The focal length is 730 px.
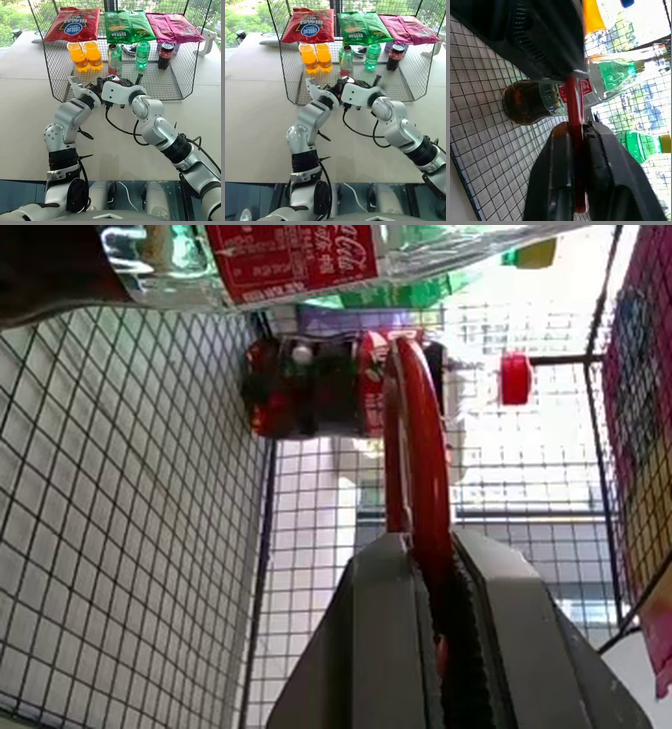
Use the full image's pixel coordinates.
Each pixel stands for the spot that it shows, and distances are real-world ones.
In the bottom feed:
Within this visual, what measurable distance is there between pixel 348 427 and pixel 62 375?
0.184 metres

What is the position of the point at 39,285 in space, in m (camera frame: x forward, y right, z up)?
(0.151, -0.060, 0.039)

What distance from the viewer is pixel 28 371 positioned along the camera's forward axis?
0.212 metres

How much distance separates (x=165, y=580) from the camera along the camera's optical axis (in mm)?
297

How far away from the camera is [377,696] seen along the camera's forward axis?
2.50 inches

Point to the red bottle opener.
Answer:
[417, 438]

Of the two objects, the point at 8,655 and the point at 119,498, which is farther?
the point at 119,498

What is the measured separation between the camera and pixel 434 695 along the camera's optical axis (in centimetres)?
6.4

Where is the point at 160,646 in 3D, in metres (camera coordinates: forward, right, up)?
(0.288, -0.069, -0.067)

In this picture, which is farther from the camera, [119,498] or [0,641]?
[119,498]

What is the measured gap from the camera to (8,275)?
0.488ft

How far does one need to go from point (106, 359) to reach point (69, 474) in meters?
0.046

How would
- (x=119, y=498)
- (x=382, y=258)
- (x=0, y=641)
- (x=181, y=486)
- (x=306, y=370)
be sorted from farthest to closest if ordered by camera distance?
(x=306, y=370) > (x=181, y=486) > (x=119, y=498) > (x=0, y=641) > (x=382, y=258)

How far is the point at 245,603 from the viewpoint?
0.394 metres

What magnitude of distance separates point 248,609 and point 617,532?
0.209 m

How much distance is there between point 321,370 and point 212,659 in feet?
0.517

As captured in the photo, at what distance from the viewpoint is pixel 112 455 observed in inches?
10.13

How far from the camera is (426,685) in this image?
6.5 cm
